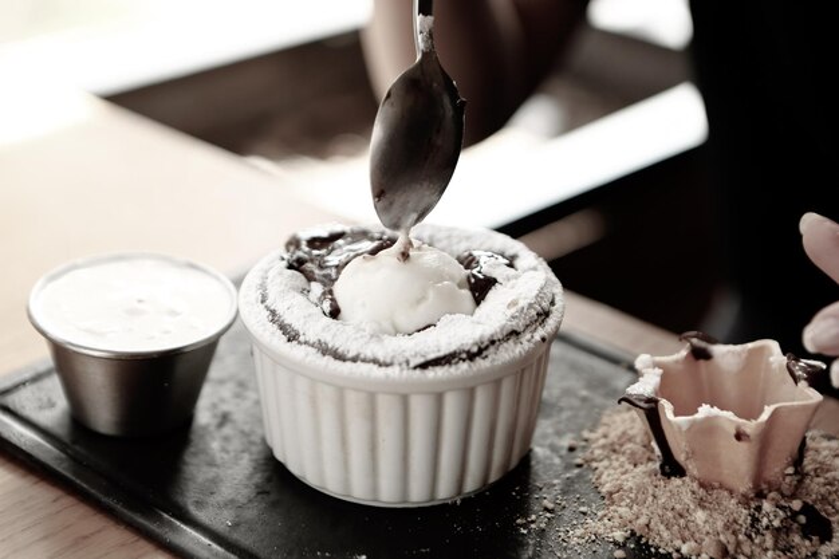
Measure the scoop of vanilla ice cream for me, longest side. Measure in cm. Answer: ~3.9 cm
The stainless steel cup less wide than 2.9 cm? Answer: no
Give me the width of the white ramekin at (398,410), please. Measure in cm. Answer: ~8.5 cm
Distance of the scoop of vanilla ice cream from the lens? Measure in cm. Answer: ~49.6 cm
